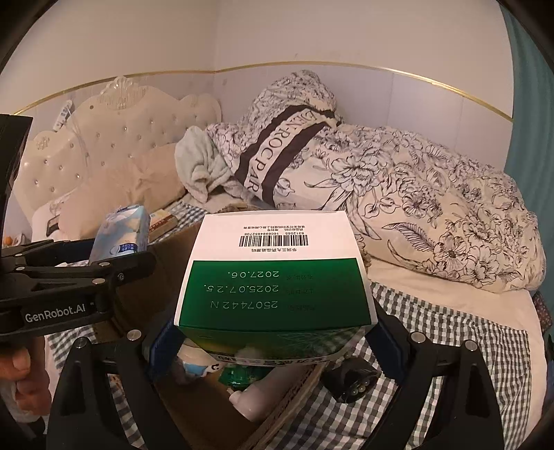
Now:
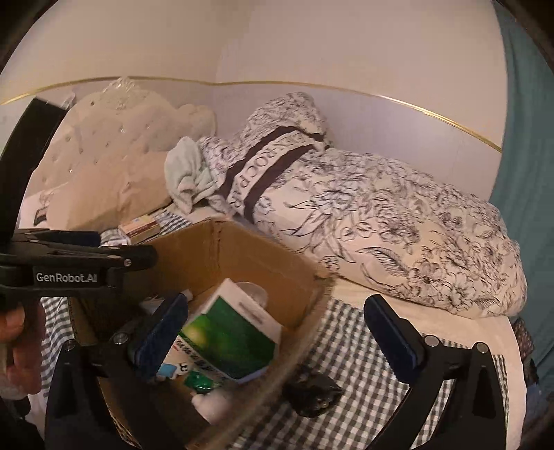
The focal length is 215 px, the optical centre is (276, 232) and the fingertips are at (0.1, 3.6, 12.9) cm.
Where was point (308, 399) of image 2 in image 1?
[345, 383]
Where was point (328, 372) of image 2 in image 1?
[363, 355]
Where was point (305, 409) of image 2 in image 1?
[343, 395]
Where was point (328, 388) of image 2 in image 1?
[364, 372]
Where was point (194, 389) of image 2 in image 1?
[230, 386]
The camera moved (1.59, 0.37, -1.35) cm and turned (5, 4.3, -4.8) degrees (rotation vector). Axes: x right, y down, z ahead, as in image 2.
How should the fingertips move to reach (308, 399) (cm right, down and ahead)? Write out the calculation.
Match in image 1: (345, 383)
Lens distortion: too large to triangulate
Estimated depth ≈ 22.0 cm
Right of the camera ≈ 4.2 cm
Down from the camera ≈ 22.2 cm
Offset = (right, down, depth) - fingertips = (4.2, 22.2, 22.0) - (0.1, 3.6, 12.9) = (4.1, 18.6, 9.1) cm
Between the fingers? no
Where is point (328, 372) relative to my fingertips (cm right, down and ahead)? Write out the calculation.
Match in image 1: (363, 355)
Lens distortion: too large to triangulate
Estimated depth ≈ 27.9 cm
Right of the camera ≈ 8.1 cm
Down from the camera ≈ 22.2 cm
Offset = (right, down, depth) - fingertips = (8.1, 22.2, 27.9) - (0.1, 3.6, 12.9) = (8.0, 18.6, 15.0) cm
Between the fingers? no
